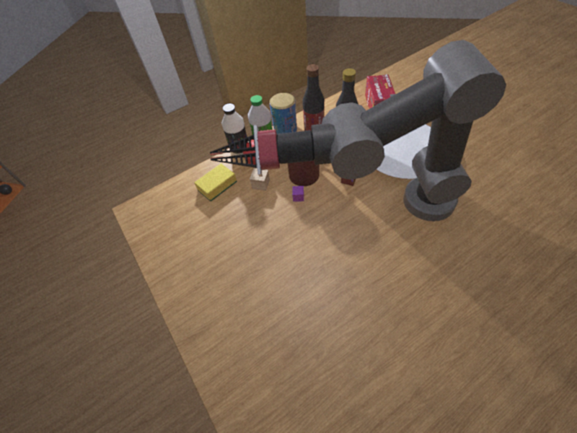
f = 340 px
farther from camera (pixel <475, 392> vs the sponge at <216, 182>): the sponge at <216, 182>
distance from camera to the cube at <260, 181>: 89.0 cm
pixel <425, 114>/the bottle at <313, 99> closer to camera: pixel <425, 114>
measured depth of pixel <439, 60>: 56.8 cm
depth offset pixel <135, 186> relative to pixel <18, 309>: 41.6 cm
